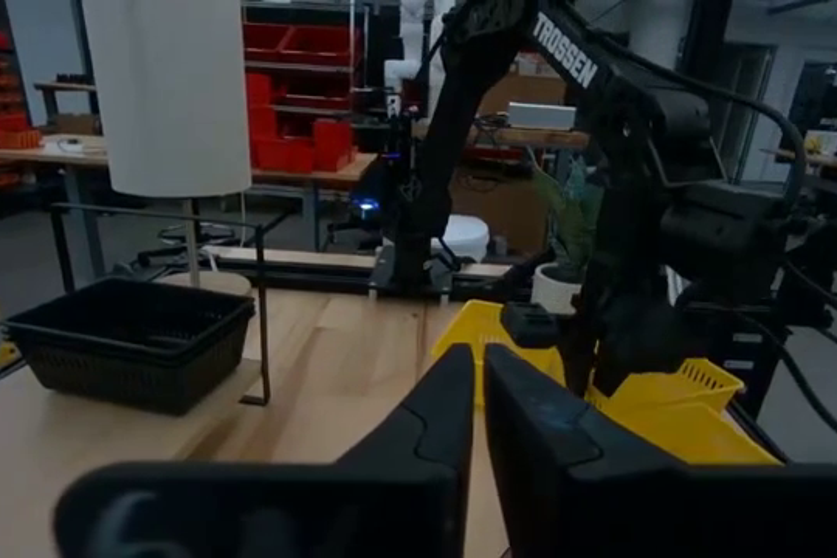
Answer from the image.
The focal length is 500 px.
How far forward must the end effector still travel before its fingertips draw level with the black basket located at x=158, y=363? Answer in a sentence.
Answer: Measured along the approach axis, the fingertips are short of the black basket located at x=158, y=363 by 22.4 cm.
Checking alignment with the black basket located at x=158, y=363: does the arm go left or right? Answer in a sentence.
Answer: The black basket located at x=158, y=363 is positioned to the gripper's left.
